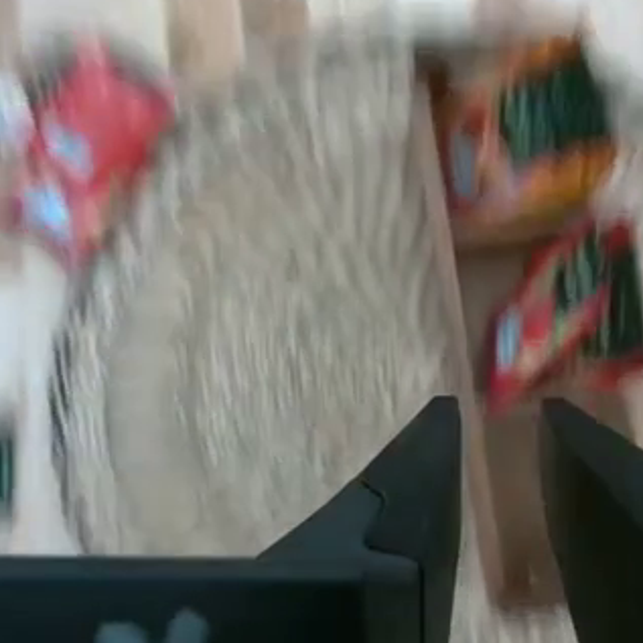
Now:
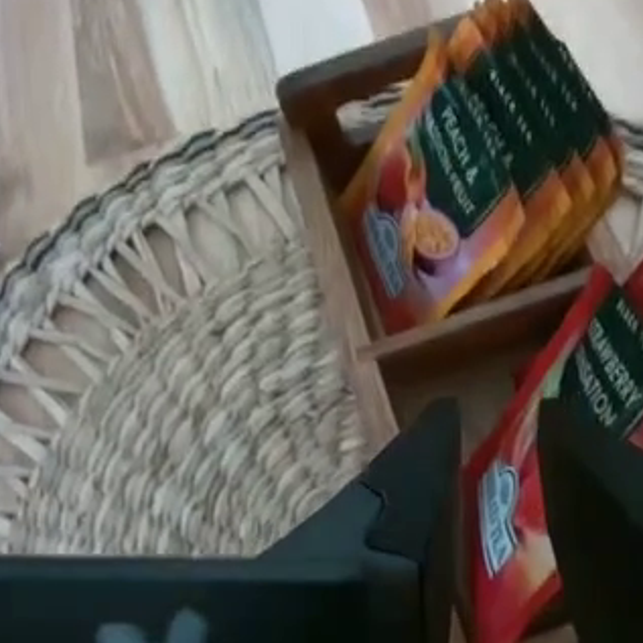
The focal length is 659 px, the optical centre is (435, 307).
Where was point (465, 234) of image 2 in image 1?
[517, 176]
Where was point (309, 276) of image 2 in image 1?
[402, 166]
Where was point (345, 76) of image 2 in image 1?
[461, 54]
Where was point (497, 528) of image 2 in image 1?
[504, 345]
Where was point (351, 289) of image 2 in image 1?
[442, 195]
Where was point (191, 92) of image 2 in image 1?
out of view
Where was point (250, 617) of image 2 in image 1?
on the gripper
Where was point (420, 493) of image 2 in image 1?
on the gripper
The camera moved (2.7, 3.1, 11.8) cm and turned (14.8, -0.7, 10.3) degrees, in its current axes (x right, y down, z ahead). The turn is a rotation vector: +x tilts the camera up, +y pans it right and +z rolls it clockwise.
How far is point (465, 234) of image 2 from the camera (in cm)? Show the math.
In image 1: (517, 176)
Lens distortion: small
Corrected for the turn = (517, 176) rotated by (-14.8, 0.7, -10.3) degrees = (514, 334)
Shift in y = 334 - 234 = 100 px
Pixels from centre = 334 - 307 = 27 px
Depth = (focal length · move down - pixels from centre · move ahead) / shift = (659 · 3.1 - 27 · 11.8) / 100 = (2042.9 - 318.6) / 100 = 1724.3 / 100 = 17.2 cm
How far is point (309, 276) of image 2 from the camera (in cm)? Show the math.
In image 1: (402, 166)
Lens distortion: small
Corrected for the turn = (402, 166) rotated by (-14.8, 0.7, -10.3) degrees = (402, 345)
Shift in x = 402 - 309 = 93 px
Pixels from centre = 402 - 435 = -33 px
Depth = (focal length · move right - pixels from centre · move ahead) / shift = (659 · 2.7 - (-33) · 11.8) / 93 = (1779.3 - (-389.4)) / 93 = 2168.7 / 93 = 23.3 cm
